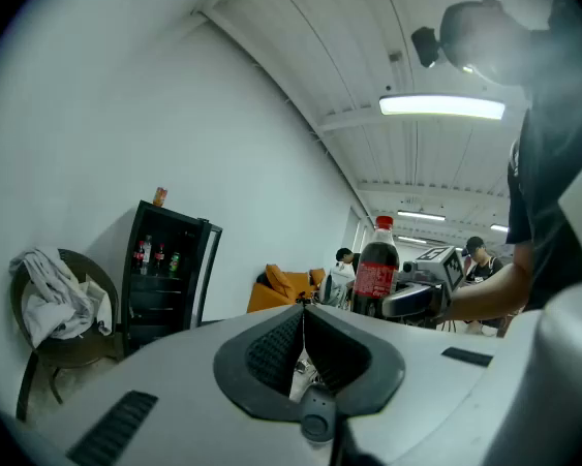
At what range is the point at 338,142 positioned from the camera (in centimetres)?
226.7

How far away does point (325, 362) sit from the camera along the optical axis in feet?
0.26

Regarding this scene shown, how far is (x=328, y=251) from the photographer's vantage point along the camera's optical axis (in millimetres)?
2996

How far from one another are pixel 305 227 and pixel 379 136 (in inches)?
68.40

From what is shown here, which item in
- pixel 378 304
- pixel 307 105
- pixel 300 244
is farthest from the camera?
pixel 300 244

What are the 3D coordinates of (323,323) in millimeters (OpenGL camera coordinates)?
(19, -56, -87)

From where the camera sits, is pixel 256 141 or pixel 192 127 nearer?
pixel 192 127

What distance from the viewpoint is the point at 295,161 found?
1890 millimetres

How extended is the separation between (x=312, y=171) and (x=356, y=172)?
4.267ft

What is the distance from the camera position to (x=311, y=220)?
2.37 m

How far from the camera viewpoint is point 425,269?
0.707 feet

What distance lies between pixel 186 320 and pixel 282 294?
3.101ft

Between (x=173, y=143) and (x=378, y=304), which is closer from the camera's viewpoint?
(x=378, y=304)

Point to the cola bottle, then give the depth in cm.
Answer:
[376,271], 20.1 cm

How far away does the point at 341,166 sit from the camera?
8.602 ft

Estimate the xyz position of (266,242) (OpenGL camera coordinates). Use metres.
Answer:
(-0.282, -0.106, -1.760)

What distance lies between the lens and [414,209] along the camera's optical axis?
11.090ft

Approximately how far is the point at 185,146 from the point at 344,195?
2.95 metres
